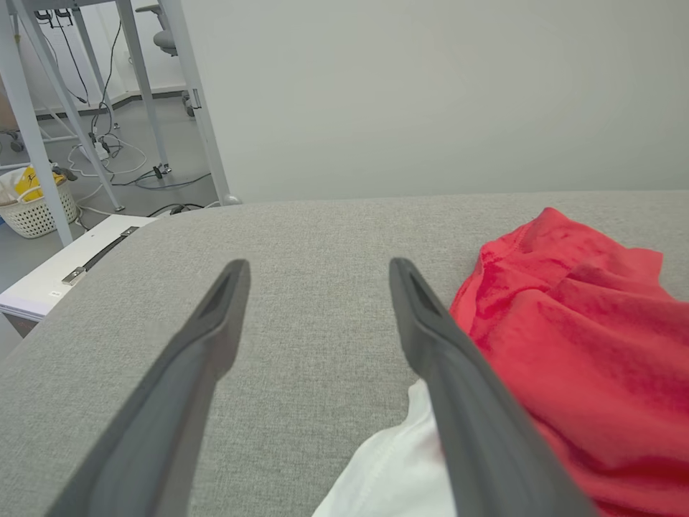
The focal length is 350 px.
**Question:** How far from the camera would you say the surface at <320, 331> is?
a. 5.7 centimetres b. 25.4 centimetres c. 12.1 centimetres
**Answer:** b.

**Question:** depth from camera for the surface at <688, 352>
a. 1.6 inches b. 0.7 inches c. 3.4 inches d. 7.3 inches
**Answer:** d.

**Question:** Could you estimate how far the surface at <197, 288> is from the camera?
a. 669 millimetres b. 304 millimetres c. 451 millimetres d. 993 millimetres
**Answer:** b.

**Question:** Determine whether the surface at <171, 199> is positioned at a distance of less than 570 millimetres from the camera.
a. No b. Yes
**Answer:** a.

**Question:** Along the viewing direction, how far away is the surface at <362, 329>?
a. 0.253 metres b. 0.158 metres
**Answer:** a.

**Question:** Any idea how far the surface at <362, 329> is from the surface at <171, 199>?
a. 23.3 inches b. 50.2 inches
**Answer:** b.

